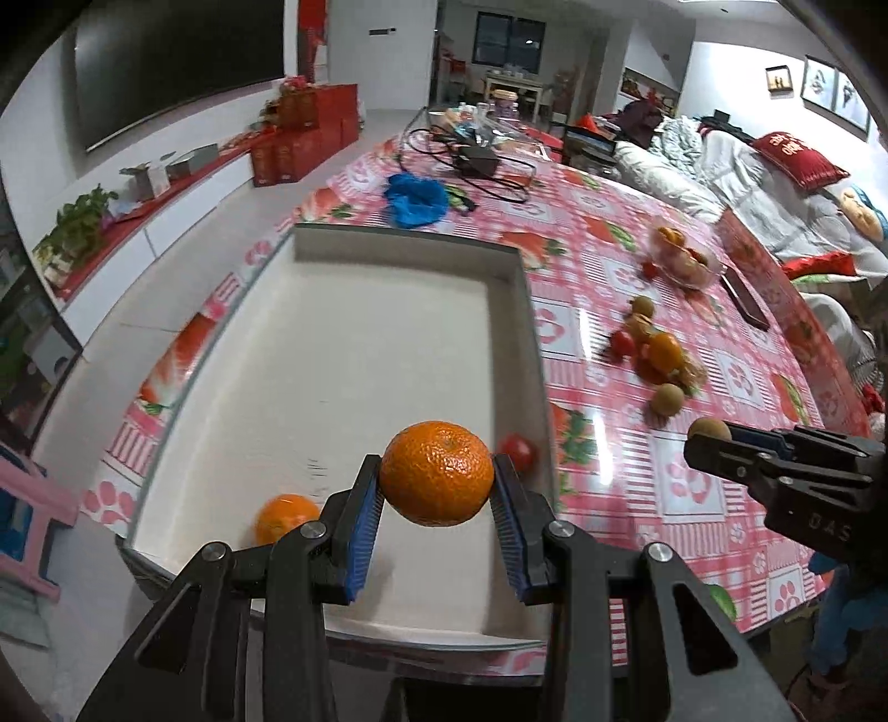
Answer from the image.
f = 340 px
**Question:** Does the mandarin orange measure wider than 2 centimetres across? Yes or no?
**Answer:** yes

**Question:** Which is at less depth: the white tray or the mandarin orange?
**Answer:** the mandarin orange

